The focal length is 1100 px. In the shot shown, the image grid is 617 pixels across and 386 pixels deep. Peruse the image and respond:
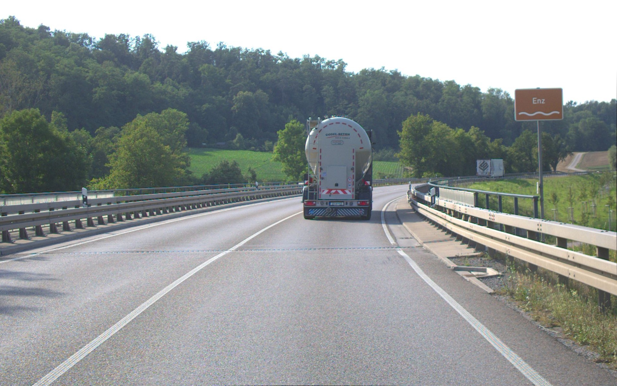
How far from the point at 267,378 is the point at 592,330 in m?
3.78

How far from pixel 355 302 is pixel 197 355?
414 centimetres

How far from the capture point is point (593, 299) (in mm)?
12875

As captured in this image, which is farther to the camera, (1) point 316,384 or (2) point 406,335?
(2) point 406,335

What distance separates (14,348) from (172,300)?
11.9 feet

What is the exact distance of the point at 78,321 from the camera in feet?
37.4

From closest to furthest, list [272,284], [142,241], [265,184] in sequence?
[272,284] → [142,241] → [265,184]

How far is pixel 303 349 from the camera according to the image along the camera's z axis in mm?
9691

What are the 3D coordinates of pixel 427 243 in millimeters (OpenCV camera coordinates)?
(2822, 1268, 25594)

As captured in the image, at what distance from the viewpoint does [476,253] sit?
20.7 metres

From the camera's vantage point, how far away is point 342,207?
130 ft

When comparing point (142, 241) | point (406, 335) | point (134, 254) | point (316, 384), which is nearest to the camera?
point (316, 384)

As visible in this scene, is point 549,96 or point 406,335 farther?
point 549,96

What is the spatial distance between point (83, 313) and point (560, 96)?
1174cm

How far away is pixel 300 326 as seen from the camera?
11153 millimetres

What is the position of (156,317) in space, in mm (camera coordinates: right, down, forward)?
(-1597, 1354, 11689)

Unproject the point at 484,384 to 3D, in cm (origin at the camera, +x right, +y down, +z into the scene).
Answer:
(130, 143, 808)

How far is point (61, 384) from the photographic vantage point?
313 inches

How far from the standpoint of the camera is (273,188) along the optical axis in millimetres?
73153

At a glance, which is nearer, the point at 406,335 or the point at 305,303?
the point at 406,335

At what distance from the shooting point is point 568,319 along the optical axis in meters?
11.4

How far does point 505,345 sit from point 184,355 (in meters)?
2.93

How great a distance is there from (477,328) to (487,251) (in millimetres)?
10192
